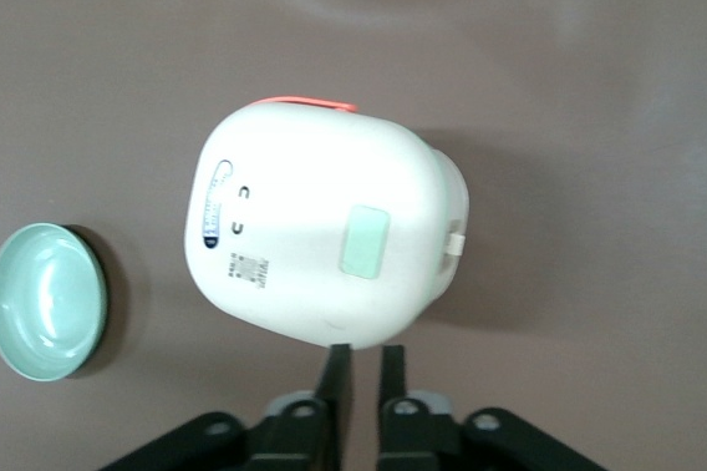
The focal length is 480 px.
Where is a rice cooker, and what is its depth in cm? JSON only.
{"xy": [326, 226], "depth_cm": 32.2}
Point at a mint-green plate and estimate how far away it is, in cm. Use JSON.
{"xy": [50, 278], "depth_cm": 62.3}
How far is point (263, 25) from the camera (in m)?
0.555
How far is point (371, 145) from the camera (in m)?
0.320
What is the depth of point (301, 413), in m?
0.110
